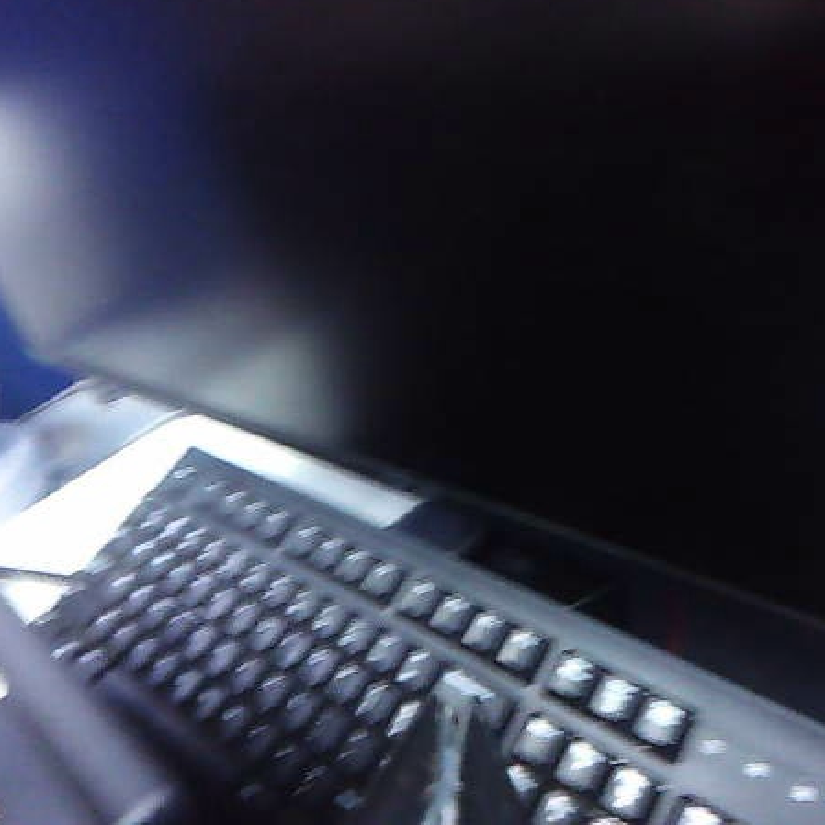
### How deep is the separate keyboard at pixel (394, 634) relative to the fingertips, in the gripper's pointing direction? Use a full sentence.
Along the tool axis, the separate keyboard at pixel (394, 634) sits beyond the tool tip by 19 cm.

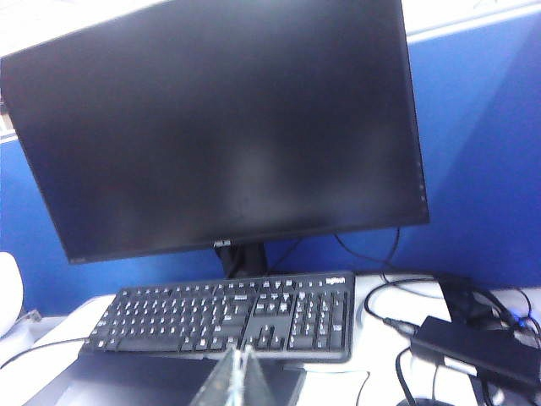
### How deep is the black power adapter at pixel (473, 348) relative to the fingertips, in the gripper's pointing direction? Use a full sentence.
Along the tool axis, the black power adapter at pixel (473, 348) sits beyond the tool tip by 23 cm.

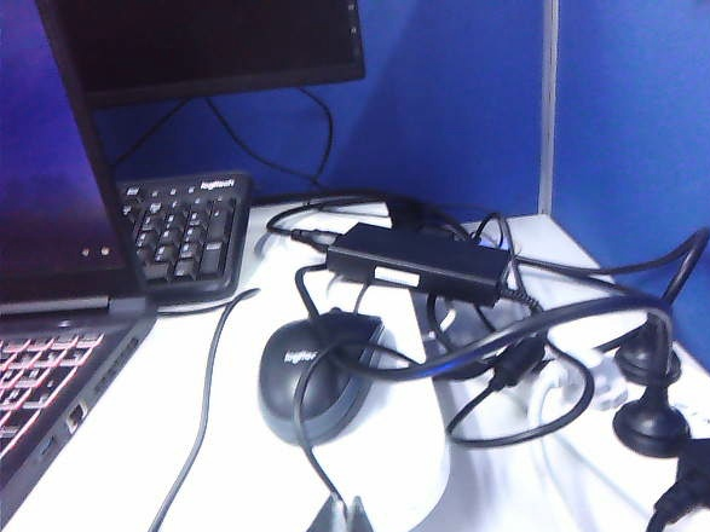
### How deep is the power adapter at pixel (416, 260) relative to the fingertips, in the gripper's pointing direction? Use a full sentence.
Along the tool axis, the power adapter at pixel (416, 260) sits beyond the tool tip by 29 cm.

